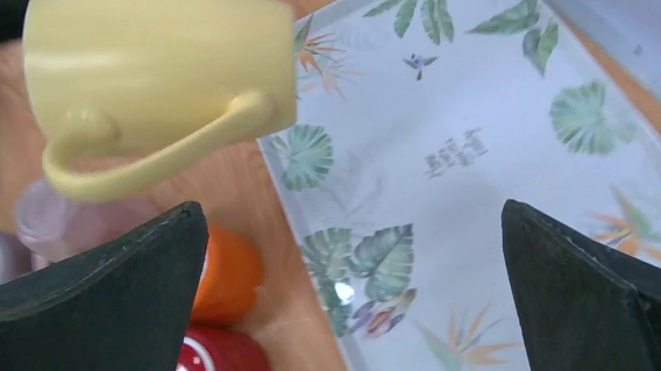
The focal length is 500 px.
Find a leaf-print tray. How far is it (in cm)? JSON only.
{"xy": [463, 111], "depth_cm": 46.4}
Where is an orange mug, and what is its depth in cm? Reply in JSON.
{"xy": [234, 264], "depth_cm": 40.3}
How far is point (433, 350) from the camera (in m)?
0.392
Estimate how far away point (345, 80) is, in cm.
50.9
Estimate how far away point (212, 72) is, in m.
0.200
